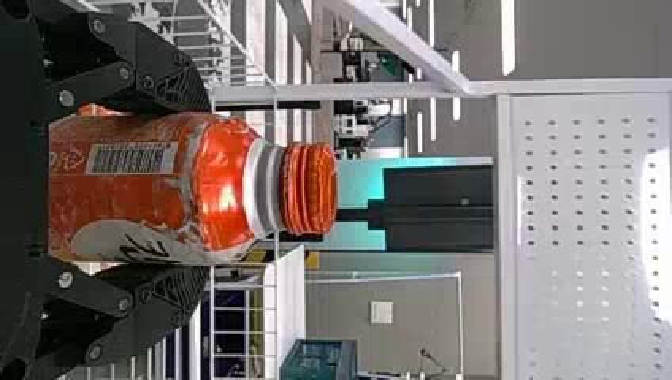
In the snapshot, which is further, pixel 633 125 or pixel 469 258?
pixel 469 258

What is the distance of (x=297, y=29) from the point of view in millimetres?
4801

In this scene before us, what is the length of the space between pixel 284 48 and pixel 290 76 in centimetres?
38.3

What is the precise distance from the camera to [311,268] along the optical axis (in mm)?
2019

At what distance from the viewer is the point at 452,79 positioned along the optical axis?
0.328 metres

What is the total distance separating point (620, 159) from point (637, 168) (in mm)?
20

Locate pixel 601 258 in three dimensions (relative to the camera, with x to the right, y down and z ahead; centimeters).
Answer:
(27.6, 7.3, 35.4)

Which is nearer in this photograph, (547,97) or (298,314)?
(547,97)

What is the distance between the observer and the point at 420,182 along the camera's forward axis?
1310 mm

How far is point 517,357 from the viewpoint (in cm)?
35.7

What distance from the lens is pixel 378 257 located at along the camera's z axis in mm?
1975

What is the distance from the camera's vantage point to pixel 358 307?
1.969 metres

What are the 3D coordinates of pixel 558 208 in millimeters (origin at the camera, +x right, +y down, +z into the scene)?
(234, 21, 358)

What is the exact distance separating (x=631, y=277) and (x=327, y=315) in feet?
5.918

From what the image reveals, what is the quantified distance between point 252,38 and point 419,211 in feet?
8.334

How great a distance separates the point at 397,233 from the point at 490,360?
3.783ft

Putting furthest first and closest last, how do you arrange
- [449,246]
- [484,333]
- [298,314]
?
[484,333], [298,314], [449,246]

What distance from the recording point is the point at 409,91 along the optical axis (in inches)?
14.74

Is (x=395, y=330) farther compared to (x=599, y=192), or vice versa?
(x=395, y=330)

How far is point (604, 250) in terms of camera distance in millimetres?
353

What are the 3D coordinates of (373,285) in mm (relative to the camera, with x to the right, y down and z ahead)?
(211, 556, 1960)

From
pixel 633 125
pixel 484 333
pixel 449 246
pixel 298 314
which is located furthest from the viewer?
pixel 484 333

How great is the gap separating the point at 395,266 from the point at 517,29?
2.986 meters
